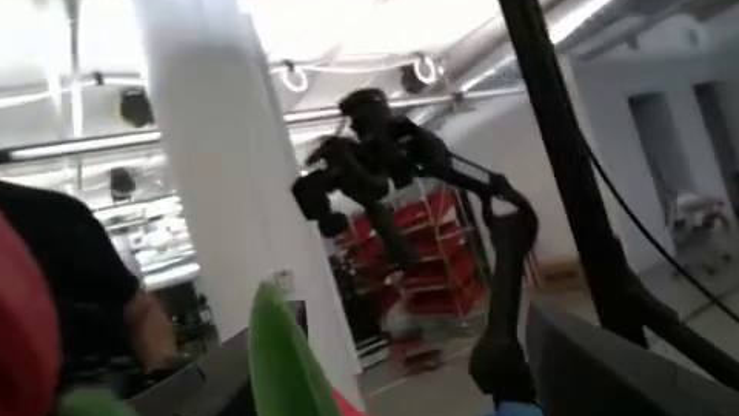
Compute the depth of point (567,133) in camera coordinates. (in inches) It's roughly 23 in from the lens.
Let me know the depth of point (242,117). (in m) Point (242,117) sits about 2.95 m away.
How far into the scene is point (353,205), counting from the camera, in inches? It's about 27 in away.
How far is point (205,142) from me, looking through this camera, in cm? Estimated at 289 cm.
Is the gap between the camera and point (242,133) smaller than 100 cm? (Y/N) N.
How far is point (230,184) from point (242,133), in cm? Around 31 cm.
